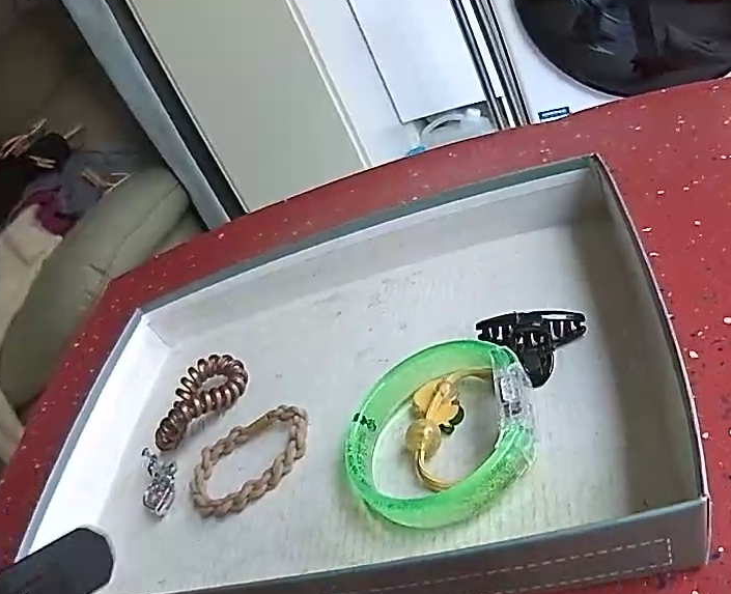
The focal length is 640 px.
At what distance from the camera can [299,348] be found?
330 millimetres

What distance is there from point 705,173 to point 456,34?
3.426 ft

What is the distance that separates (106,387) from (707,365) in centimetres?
31.3

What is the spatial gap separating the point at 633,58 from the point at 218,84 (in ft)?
2.554

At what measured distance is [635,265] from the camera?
0.772ft

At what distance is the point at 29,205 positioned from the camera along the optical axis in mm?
1135

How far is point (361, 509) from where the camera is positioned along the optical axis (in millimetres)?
227

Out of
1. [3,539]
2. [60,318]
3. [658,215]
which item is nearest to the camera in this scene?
[658,215]

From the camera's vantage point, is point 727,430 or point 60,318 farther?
point 60,318

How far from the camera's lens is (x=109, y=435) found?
1.113 ft

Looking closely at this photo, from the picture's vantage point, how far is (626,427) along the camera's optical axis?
20.5cm

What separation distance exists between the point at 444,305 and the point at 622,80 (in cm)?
109.1

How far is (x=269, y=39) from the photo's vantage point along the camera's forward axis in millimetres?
1002

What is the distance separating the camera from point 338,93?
106.1 cm

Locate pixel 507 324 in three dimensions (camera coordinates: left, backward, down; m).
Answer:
(-0.056, -0.249, 0.011)

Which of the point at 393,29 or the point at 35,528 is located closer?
the point at 35,528

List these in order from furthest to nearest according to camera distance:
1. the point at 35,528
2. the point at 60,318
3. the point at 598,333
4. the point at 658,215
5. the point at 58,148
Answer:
the point at 58,148
the point at 60,318
the point at 658,215
the point at 35,528
the point at 598,333

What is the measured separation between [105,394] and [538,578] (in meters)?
0.277

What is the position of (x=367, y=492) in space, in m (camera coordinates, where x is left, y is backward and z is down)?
(0.000, -0.216, 0.068)

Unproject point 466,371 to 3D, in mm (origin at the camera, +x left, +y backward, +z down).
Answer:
(-39, -245, 29)

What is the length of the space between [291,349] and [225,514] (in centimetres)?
10.1

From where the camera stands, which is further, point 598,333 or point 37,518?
point 37,518

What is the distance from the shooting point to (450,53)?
1275mm
